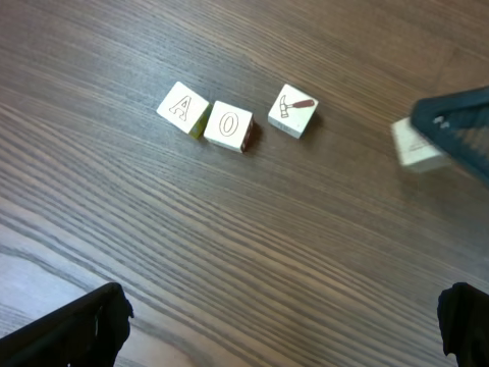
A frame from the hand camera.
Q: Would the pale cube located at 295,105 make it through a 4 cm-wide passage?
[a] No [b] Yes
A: [b] Yes
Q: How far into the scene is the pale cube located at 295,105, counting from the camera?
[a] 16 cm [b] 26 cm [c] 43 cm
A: [b] 26 cm
